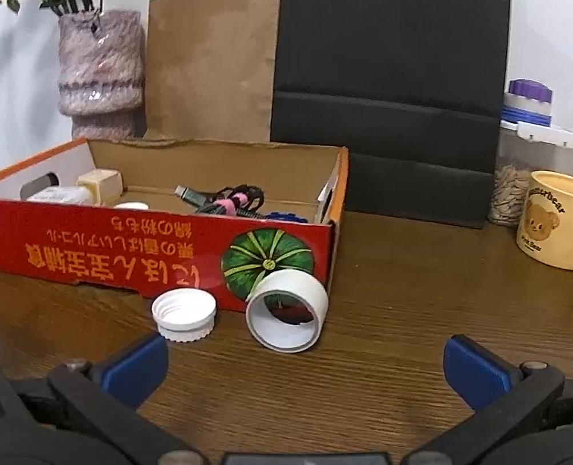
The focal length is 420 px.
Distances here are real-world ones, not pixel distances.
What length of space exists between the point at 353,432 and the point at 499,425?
0.145 metres

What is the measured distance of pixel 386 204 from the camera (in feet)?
1.528

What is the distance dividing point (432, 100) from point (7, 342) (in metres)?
0.441

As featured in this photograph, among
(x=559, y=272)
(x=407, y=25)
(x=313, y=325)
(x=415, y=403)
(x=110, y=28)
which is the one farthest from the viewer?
(x=110, y=28)

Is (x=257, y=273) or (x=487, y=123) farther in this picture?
(x=487, y=123)

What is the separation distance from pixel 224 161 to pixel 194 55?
0.166 meters

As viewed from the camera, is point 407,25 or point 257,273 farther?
point 407,25

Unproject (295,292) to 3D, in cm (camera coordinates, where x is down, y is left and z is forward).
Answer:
(3.3, -0.5, 23.2)

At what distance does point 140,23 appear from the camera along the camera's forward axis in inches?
21.36

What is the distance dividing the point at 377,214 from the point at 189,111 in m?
0.281

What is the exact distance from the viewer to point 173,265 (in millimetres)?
276

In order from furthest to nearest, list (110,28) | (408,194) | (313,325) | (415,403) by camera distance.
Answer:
1. (110,28)
2. (408,194)
3. (313,325)
4. (415,403)

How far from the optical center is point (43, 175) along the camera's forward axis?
410 mm

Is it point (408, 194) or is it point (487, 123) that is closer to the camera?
point (487, 123)

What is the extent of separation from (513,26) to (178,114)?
468 mm

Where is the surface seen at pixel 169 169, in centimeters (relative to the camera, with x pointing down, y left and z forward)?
(-7.6, 14.2, 49.5)

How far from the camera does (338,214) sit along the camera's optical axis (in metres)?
0.262

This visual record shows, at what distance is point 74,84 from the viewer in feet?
1.655

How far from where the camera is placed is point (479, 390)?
103 mm

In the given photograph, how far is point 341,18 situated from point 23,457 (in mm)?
461

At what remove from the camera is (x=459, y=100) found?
1.327 feet

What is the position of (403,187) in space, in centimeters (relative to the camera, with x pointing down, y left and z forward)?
(-5.0, -12.9, 45.4)

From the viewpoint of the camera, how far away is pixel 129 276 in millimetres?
286
